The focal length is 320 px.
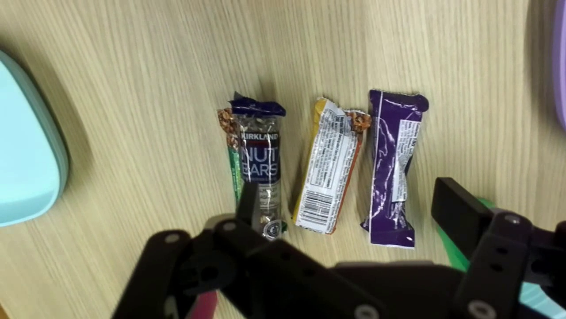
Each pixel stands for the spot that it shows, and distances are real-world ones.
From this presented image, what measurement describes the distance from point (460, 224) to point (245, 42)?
21.8 centimetres

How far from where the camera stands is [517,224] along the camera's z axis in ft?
0.37

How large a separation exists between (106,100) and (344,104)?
0.22m

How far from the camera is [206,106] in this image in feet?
0.98

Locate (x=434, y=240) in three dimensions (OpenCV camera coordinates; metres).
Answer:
(0.147, 0.080, 0.322)

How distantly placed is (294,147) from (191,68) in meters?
0.12

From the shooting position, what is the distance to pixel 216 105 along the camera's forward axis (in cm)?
29.8

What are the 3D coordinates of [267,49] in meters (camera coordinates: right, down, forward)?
(-0.015, -0.093, 0.276)

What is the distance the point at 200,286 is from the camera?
0.375 ft

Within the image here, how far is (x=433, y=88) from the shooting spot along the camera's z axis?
27.3cm

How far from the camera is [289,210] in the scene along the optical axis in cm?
32.8

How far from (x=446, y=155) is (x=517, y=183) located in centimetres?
6.9

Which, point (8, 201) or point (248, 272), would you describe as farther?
point (8, 201)

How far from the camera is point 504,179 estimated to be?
29.3cm

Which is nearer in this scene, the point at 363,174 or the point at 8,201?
the point at 363,174

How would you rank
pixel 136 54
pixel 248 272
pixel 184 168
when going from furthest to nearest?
pixel 184 168 > pixel 136 54 > pixel 248 272

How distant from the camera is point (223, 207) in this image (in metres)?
0.33
